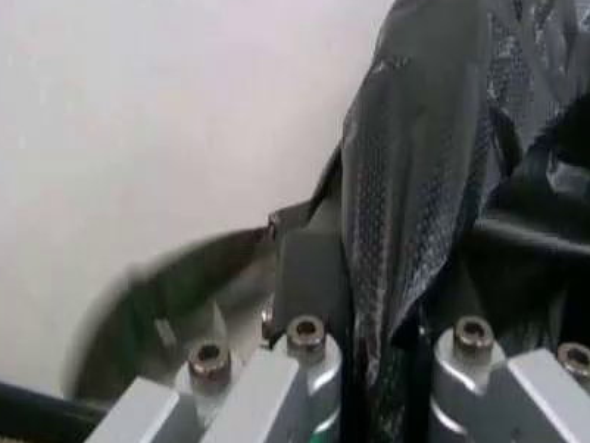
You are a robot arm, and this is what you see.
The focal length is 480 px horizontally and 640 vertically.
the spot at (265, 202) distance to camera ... 15.7in
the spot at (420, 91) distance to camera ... 4.2in
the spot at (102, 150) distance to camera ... 14.6in
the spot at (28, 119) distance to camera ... 14.1in
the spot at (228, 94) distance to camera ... 14.2in
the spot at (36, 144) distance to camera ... 14.4in
